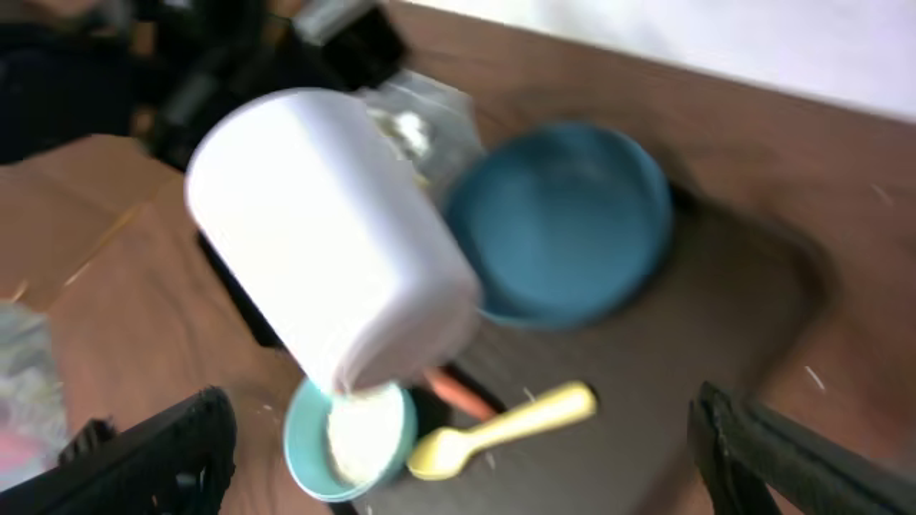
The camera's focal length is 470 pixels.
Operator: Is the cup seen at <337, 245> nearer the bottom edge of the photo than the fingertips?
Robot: No.
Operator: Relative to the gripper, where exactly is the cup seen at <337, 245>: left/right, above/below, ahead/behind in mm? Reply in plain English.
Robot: Getting the fingertips onto the cup seen at <337, 245> requires moving 33 millimeters to the left, 19 millimeters up and 49 millimeters forward.
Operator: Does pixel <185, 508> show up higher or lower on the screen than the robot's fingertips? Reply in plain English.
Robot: Pixel <185, 508> is lower in the image.
